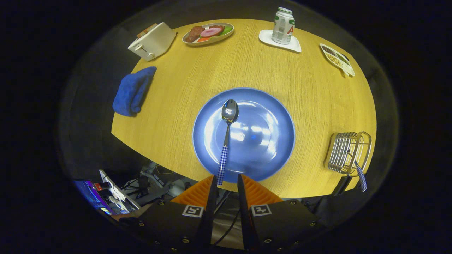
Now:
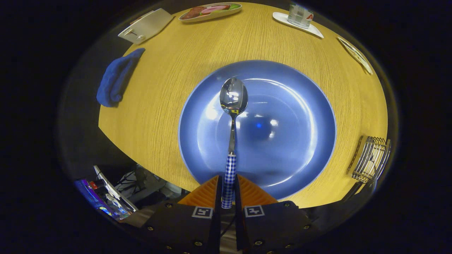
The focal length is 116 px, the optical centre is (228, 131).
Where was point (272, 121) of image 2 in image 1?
[252, 127]
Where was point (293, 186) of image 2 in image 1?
[270, 171]
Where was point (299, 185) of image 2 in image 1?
[274, 169]
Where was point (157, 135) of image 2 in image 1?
[174, 139]
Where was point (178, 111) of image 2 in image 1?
[190, 122]
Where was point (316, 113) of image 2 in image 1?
[283, 120]
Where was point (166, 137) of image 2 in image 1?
[181, 140]
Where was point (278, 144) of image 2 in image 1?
[257, 142]
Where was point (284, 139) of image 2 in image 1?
[260, 138]
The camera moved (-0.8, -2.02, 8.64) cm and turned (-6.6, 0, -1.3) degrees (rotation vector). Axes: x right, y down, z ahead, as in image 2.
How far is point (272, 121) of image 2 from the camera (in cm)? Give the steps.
In image 1: (252, 127)
Lens distortion: small
With the camera's turn undone = (252, 127) rotated by (6.6, 0, 1.3) degrees = (252, 114)
Disparity in x = 252 - 272 = -20 px
Pixels from centre = 252 - 228 = 24 px
Depth = (focal length * move right - pixels from centre * move ahead) / disparity = (116 * (-0.8) - 24 * 8.64) / (-20) = (-92.8 - 207.36) / (-20) = -300.16 / (-20) = 15.0 cm
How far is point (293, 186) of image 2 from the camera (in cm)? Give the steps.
In image 1: (270, 171)
Lens distortion: too large to triangulate
Depth: about 12.0 cm
